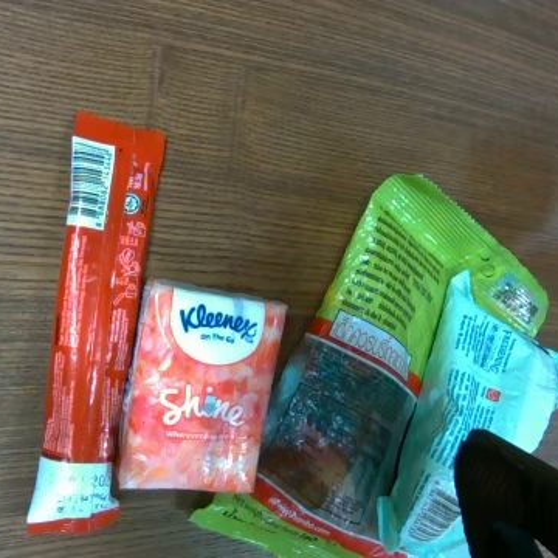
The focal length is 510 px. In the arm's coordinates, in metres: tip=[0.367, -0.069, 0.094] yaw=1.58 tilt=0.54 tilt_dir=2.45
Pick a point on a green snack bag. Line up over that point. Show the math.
Green snack bag: pixel (343, 397)
Going straight down, the gripper lands at: (113, 359)
Offset right in the picture ≈ 0.092 m
Offset up in the picture ≈ -0.020 m
Picture right, in the arm's axes = (cos(yaw), sin(yaw)) = (cos(1.58), sin(1.58)) = (-0.009, 1.000)
Picture up, in the arm's axes = (-sin(yaw), cos(yaw)) = (-1.000, -0.009)
Move = offset right * picture right + offset up * picture up = 0.092 * (-0.009, 1.000) + (-0.020) * (-1.000, -0.009) = (0.019, 0.092) m
Goal = tip + move = (0.367, -0.069) + (0.019, 0.092) = (0.386, 0.023) m
Distance to move = sqrt(0.019^2 + 0.092^2) = 0.094 m
Lined up before moving (within 0.02 m)? 0.094 >= 0.02, so no
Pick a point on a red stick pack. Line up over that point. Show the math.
Red stick pack: pixel (117, 163)
Going straight down, the gripper lands at: (113, 359)
Offset right in the picture ≈ 0.003 m
Offset up in the picture ≈ 0.072 m
Picture right, in the arm's axes = (cos(yaw), sin(yaw)) = (cos(1.58), sin(1.58)) = (-0.009, 1.000)
Picture up, in the arm's axes = (-sin(yaw), cos(yaw)) = (-1.000, -0.009)
Move = offset right * picture right + offset up * picture up = 0.003 * (-0.009, 1.000) + 0.072 * (-1.000, -0.009) = (-0.072, 0.002) m
Goal = tip + move = (0.367, -0.069) + (-0.072, 0.002) = (0.295, -0.067) m
Distance to move = sqrt((-0.072)^2 + 0.002^2) = 0.072 m
Lined up before moving (within 0.02 m)? 0.072 >= 0.02, so no
